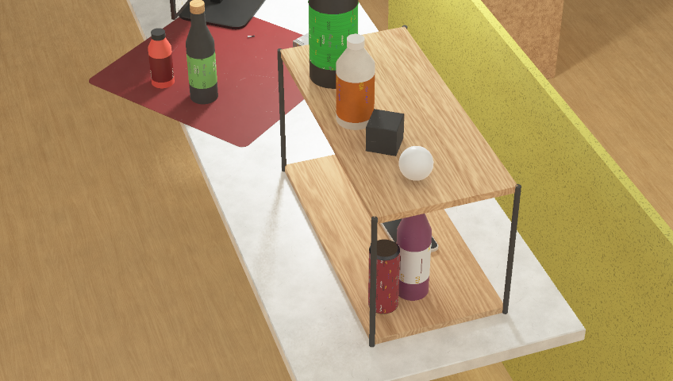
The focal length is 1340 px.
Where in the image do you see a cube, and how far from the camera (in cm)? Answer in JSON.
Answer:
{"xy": [385, 132], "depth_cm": 221.5}

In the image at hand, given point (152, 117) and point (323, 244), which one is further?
point (152, 117)

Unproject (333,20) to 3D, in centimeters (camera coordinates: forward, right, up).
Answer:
(230.6, -0.5, 29.4)

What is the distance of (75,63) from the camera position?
4319 millimetres

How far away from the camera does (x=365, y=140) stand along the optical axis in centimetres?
227.5

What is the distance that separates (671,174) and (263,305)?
1.87 m

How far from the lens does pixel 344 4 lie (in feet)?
7.51

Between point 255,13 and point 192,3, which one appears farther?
point 255,13

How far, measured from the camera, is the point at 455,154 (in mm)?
2245

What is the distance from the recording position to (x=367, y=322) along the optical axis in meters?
2.32

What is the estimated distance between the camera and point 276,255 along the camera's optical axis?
8.123 ft

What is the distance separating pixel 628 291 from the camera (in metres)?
2.54

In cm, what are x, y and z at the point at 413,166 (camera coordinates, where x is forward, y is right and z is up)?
(215.3, 12.5, 3.9)

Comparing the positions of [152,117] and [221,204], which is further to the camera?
[152,117]

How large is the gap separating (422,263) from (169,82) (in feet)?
2.81

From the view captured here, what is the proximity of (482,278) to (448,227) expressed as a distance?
15.0 centimetres

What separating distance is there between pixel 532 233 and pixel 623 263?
41.4 centimetres

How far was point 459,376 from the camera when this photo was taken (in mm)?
3250
